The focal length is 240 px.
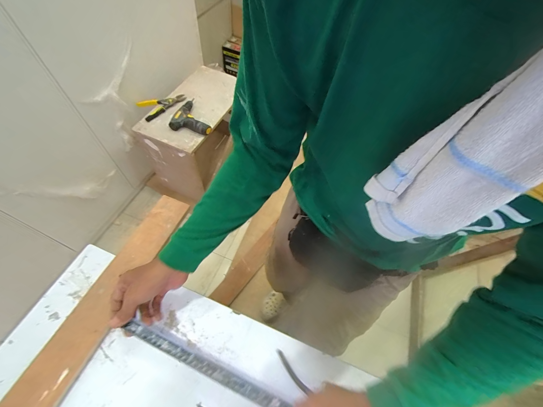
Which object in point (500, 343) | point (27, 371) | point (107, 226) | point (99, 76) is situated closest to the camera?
point (500, 343)

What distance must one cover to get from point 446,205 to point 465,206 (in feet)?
0.04

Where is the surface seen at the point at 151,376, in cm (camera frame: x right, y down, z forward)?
(-21.7, 31.2, 43.3)

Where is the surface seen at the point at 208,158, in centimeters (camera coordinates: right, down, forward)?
(-45.6, -32.7, 173.1)

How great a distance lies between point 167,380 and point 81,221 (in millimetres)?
1003

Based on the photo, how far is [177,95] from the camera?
124.6 centimetres

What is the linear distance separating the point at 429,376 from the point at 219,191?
38.3 centimetres

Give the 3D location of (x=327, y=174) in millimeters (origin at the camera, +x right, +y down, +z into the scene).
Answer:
(94, -49, 403)

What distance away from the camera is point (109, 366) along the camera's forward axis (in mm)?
433

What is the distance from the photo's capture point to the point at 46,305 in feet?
1.54

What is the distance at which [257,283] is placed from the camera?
127.7cm

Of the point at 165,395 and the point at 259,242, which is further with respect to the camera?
the point at 259,242

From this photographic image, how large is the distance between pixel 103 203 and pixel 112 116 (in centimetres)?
43.2

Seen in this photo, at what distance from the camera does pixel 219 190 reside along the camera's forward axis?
0.40m

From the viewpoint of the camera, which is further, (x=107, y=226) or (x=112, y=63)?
(x=107, y=226)

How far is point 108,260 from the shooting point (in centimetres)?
51.6

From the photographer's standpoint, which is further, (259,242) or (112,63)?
(259,242)

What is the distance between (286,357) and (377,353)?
3.427 feet

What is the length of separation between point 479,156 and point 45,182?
1231 mm

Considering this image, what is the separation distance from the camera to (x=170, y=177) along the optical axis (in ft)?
4.43

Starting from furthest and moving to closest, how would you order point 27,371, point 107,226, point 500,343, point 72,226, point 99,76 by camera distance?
point 107,226 → point 72,226 → point 99,76 → point 27,371 → point 500,343

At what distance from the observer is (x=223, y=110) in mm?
1241

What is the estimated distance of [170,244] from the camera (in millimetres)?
400
